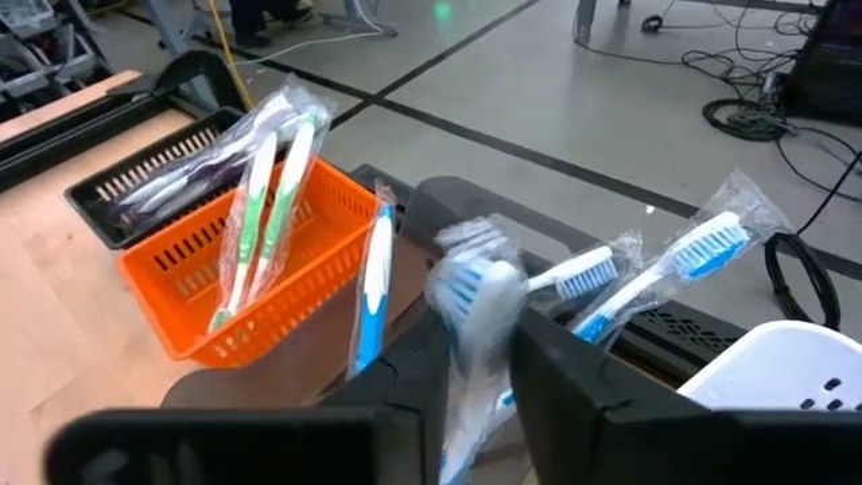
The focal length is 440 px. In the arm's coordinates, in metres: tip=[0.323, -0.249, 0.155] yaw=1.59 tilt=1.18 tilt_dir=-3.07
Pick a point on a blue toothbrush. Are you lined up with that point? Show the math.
Blue toothbrush: pixel (474, 293)
Spot straight below the gripper: (475, 318)
Gap right in the picture ≈ 0.001 m
Gap up in the picture ≈ -0.008 m, ignoring height (the point only appears above the landing spot because of the viewpoint)
Picture right, in the arm's axes = (cos(yaw), sin(yaw)) = (cos(1.59), sin(1.59)) = (-0.019, 1.000)
Picture up, in the arm's axes = (-sin(yaw), cos(yaw)) = (-1.000, -0.019)
Move = gap right × picture right + gap up × picture up = 0.001 × (-0.019, 1.000) + (-0.008) × (-1.000, -0.019) = (0.008, 0.001) m
New position = tip + move = (0.323, -0.249) + (0.008, 0.001) = (0.331, -0.248) m
Distance to move = √(0.008² + 0.001²) = 0.008 m
Lined up (within 0.02 m)? 0.008 < 0.02, so yes
